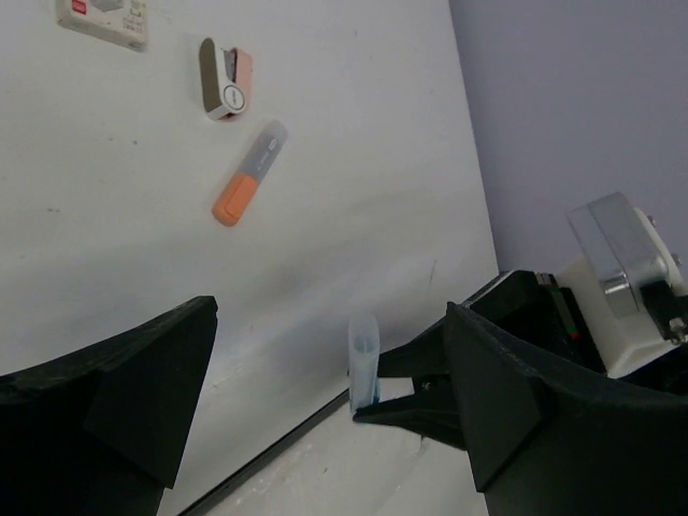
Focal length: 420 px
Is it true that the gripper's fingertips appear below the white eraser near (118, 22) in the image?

yes

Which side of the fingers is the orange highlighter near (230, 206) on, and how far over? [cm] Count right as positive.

-9

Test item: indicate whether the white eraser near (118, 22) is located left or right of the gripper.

left

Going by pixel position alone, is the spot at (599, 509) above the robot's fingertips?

no

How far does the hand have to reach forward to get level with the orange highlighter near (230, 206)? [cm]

18

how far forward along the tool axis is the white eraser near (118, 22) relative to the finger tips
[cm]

24

